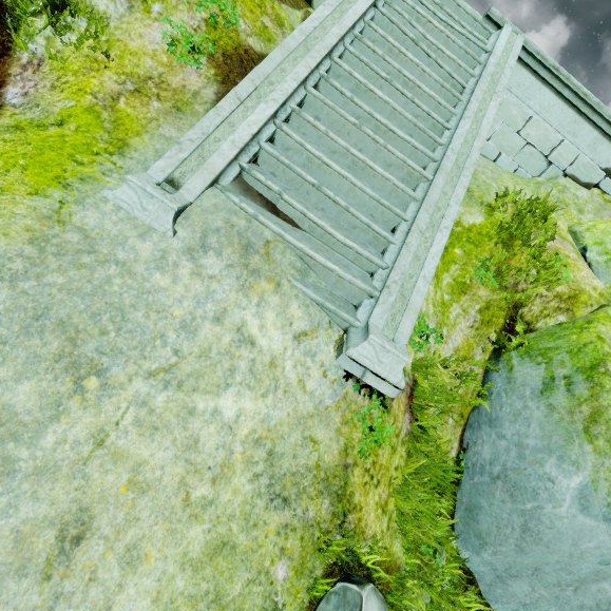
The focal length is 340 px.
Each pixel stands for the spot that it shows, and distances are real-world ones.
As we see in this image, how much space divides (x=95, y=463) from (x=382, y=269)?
3.13 m

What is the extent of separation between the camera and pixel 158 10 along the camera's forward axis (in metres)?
3.61

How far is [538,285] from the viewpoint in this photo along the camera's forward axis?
5078 millimetres

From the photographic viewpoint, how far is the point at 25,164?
265 cm

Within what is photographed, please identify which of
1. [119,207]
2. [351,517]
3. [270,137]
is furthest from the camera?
[270,137]

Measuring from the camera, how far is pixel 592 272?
551 centimetres

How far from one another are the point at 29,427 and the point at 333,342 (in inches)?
95.9

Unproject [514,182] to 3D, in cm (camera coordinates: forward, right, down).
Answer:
(650, 414, -244)

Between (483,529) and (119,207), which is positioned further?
(483,529)

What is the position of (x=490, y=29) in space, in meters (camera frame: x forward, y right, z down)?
(6.25, 3.57, -5.33)

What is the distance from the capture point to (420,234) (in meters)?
4.00

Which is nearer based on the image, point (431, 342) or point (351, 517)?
point (351, 517)

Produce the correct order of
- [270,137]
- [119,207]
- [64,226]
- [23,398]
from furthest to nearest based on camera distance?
[270,137] → [119,207] → [64,226] → [23,398]

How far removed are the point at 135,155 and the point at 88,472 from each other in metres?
2.64

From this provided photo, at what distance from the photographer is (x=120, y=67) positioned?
11.1 feet

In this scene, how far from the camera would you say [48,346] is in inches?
88.4

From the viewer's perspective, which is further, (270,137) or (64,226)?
(270,137)

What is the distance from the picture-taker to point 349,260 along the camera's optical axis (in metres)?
3.92

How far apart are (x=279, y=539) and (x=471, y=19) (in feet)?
28.9

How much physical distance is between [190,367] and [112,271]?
948 mm

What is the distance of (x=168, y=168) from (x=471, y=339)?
4.46 m

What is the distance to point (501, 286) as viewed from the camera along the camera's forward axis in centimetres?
478

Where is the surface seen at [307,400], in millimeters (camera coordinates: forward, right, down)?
(3171, 25, 882)
